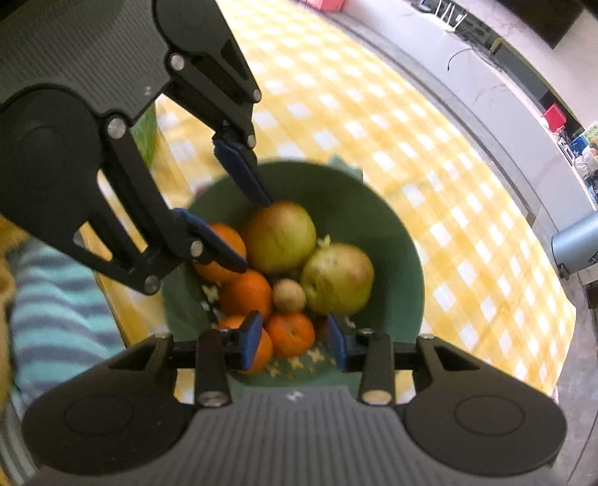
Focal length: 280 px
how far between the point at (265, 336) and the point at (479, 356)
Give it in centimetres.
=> 27.2 cm
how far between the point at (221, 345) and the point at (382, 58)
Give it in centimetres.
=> 165.8 cm
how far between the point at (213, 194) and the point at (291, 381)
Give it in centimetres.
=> 16.5 cm
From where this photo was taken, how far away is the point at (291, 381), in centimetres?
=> 22.0 cm
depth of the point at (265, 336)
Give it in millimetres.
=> 200 mm
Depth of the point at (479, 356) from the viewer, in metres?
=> 0.277 m
